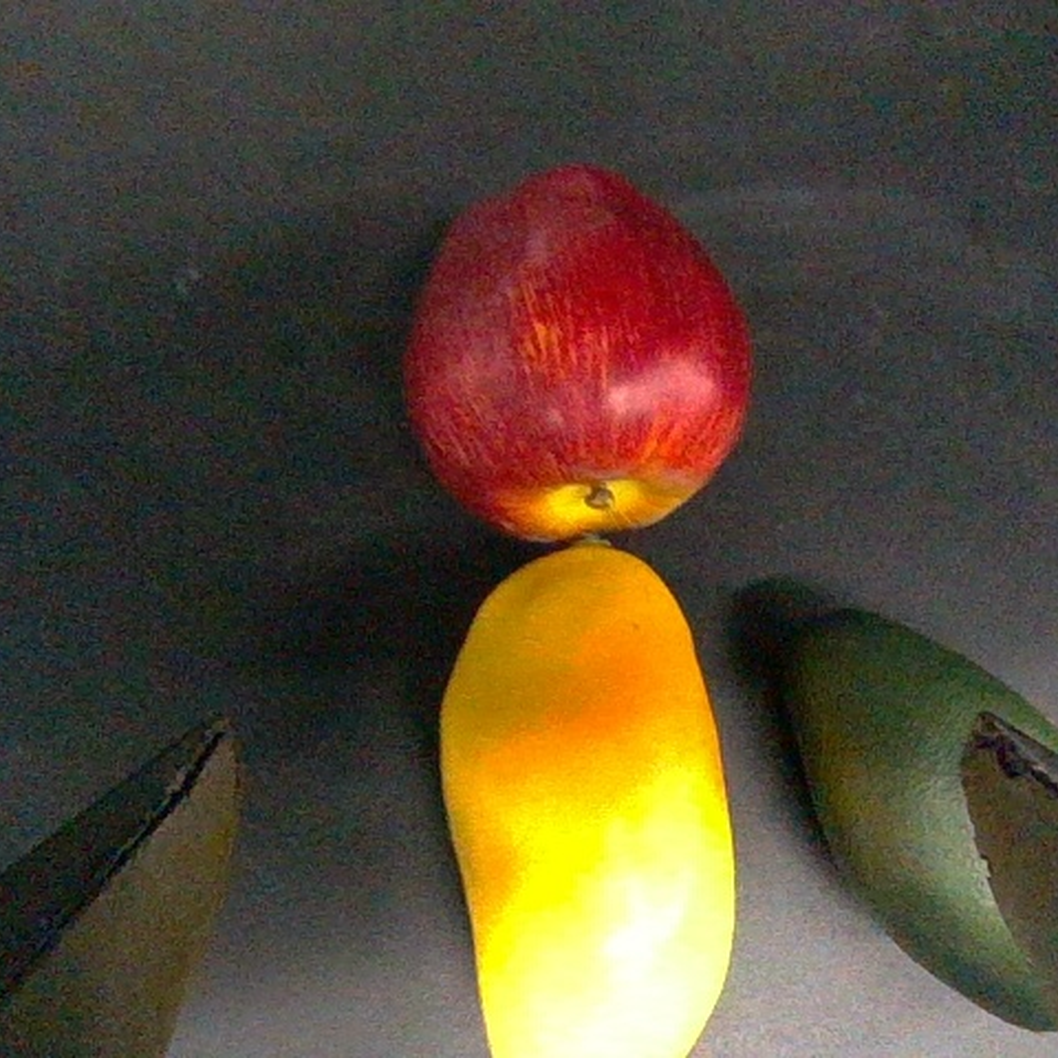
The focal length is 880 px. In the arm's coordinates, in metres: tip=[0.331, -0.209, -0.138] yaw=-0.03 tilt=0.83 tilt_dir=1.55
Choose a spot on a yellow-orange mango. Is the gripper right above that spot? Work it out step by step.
Yellow-orange mango: at (589, 818)
Spot straight below the gripper: (552, 767)
Offset right in the image ≈ 0.007 m
Offset up in the image ≈ -0.010 m
Image right, in the arm's axes = (cos(yaw), sin(yaw)) = (cos(-0.03), sin(-0.03)) = (1.000, -0.030)
Image up, in the arm's axes = (-sin(yaw), cos(yaw)) = (0.030, 1.000)
Move = offset right · image right + offset up · image up = 0.007 · (1.000, -0.030) + (-0.010) · (0.030, 1.000) = (0.007, -0.010) m
Target = tip + move = (0.331, -0.209) + (0.007, -0.010) = (0.338, -0.219) m
Distance to move = √(0.007² + (-0.010)²) = 0.012 m
Lined up (within 0.02 m)? 0.012 < 0.02, so yes
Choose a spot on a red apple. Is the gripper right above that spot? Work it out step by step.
Red apple: at (576, 353)
Spot straight below the gripper: (552, 767)
Offset right in the image ≈ 0.004 m
Offset up in the image ≈ 0.076 m
Image right, in the arm's axes = (cos(yaw), sin(yaw)) = (cos(-0.03), sin(-0.03)) = (1.000, -0.030)
Image up, in the arm's axes = (-sin(yaw), cos(yaw)) = (0.030, 1.000)
Move = offset right · image right + offset up · image up = 0.004 · (1.000, -0.030) + 0.076 · (0.030, 1.000) = (0.006, 0.076) m
Target = tip + move = (0.331, -0.209) + (0.006, 0.076) = (0.337, -0.133) m
Distance to move = √(0.006² + 0.076²) = 0.076 m
Lined up (within 0.02 m)? 0.076 ≥ 0.02, so no
